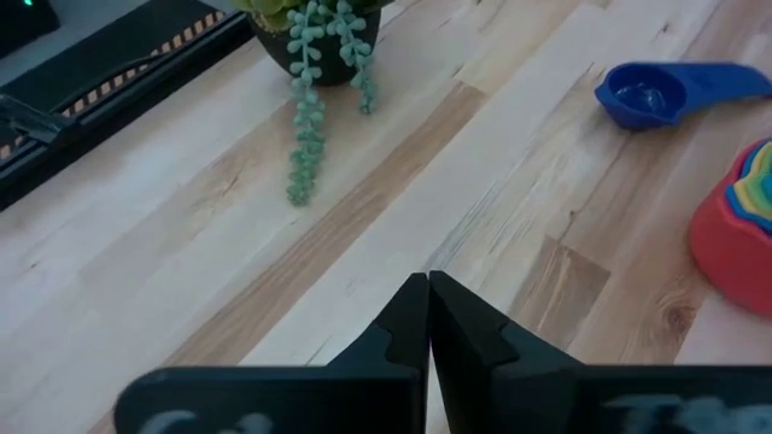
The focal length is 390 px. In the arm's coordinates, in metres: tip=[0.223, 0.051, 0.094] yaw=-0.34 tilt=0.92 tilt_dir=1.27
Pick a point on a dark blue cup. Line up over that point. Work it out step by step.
Dark blue cup: pixel (676, 92)
Where the gripper would land: (421, 372)
Gap right in the picture ≈ 0.178 m
Gap up in the picture ≈ 0.169 m
Picture right, in the arm's axes = (cos(yaw), sin(yaw)) = (cos(-0.34), sin(-0.34)) = (0.943, -0.333)
Picture up, in the arm's axes = (-sin(yaw), cos(yaw)) = (0.333, 0.943)
Move = gap right × picture right + gap up × picture up = 0.178 × (0.943, -0.333) + 0.169 × (0.333, 0.943) = (0.224, 0.100) m
New position = tip + move = (0.223, 0.051) + (0.224, 0.100) = (0.447, 0.151) m
Distance to move = √(0.224² + 0.100²) = 0.245 m
Lined up to begin with (within 0.02 m)? 0.245 ≥ 0.02, so no
